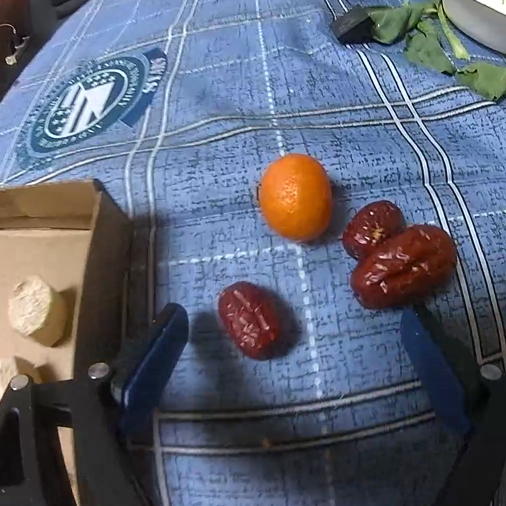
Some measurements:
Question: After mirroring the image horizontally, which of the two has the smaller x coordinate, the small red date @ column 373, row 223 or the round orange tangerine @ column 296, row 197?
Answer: the small red date

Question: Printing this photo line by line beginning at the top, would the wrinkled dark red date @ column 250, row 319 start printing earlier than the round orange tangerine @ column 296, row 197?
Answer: no

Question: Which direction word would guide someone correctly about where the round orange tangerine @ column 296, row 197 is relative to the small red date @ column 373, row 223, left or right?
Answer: left

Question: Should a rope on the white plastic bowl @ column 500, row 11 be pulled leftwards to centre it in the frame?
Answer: yes

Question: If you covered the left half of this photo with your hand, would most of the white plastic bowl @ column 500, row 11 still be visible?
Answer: yes

